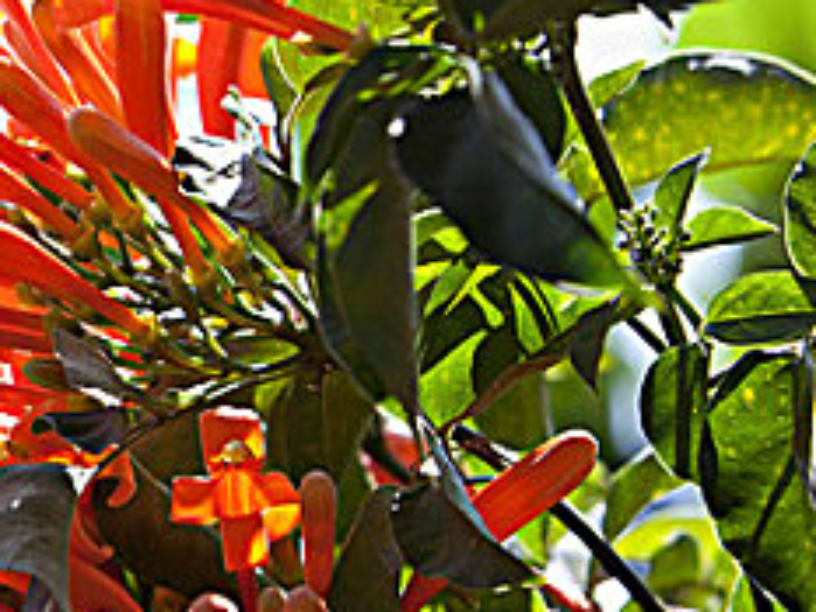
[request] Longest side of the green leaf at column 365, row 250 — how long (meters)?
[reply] about 0.054m
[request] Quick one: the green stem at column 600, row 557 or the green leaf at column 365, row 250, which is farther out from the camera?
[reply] the green stem
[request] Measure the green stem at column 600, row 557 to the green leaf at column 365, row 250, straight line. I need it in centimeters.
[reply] about 12.2cm
